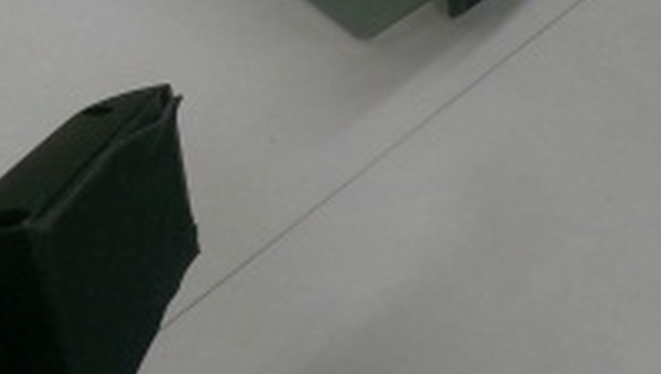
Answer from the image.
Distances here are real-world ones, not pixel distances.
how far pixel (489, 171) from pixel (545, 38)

2.0 inches

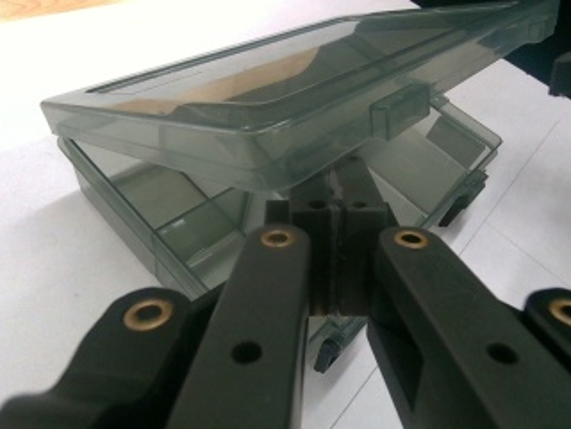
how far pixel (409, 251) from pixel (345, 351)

4.2 inches

